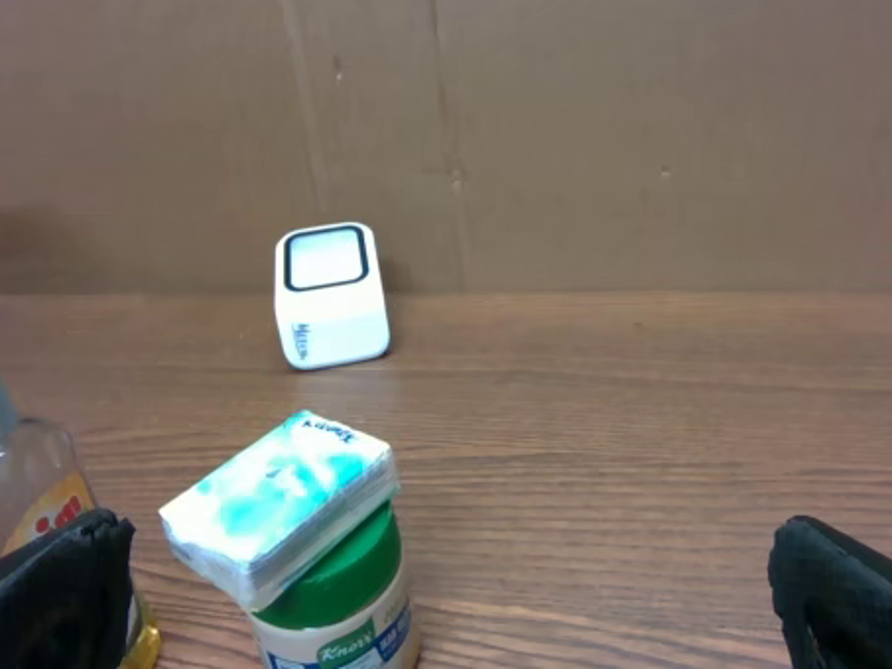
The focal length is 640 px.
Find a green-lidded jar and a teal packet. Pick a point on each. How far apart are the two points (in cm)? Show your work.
Green-lidded jar: pixel (335, 626), depth ≈ 23.4 cm
Teal packet: pixel (278, 504), depth ≈ 22.3 cm
Offset in the image plane ≈ 5.1 cm
Depth offset = 23.4 − 22.3 = 1.1 cm
Distance = √(offset in the image plane² + depth offset²) = √(5.1² + 1.1²) = 5.2 cm
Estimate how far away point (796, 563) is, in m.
0.09
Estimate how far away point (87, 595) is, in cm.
8.4
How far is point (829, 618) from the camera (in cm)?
8.1
